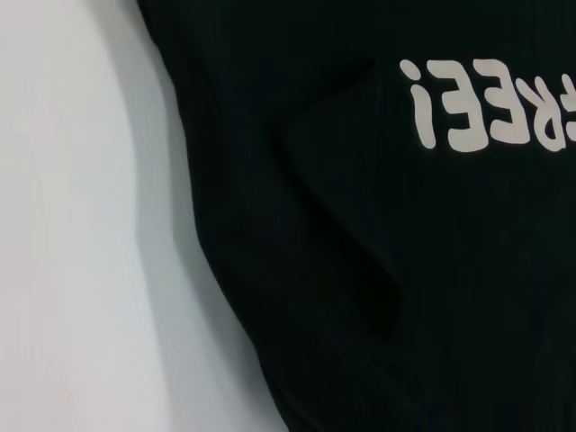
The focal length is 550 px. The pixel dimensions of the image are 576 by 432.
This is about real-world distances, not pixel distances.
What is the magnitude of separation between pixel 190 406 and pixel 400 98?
17.9 centimetres

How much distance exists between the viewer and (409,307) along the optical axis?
24.3cm

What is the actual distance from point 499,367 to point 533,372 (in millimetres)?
24

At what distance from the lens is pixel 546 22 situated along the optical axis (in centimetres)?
38.3

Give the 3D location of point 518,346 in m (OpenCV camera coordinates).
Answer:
(0.118, 0.063, 0.277)

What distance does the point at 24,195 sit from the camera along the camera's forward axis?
0.177 m

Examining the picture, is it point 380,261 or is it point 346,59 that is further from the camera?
point 346,59

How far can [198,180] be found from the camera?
204 millimetres

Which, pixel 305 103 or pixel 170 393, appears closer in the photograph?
pixel 170 393

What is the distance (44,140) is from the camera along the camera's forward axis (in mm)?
185

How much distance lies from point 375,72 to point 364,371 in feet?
0.450

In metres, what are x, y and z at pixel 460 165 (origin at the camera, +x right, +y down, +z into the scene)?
(0.094, -0.029, 0.290)

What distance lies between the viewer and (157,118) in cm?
21.0

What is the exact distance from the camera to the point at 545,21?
38.2 centimetres

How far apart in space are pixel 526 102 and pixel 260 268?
9.02 inches

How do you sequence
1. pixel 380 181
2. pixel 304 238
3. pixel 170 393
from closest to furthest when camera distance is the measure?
pixel 170 393, pixel 304 238, pixel 380 181

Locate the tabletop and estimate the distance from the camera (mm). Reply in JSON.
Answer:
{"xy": [73, 226], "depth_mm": 182}

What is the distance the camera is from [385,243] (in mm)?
233
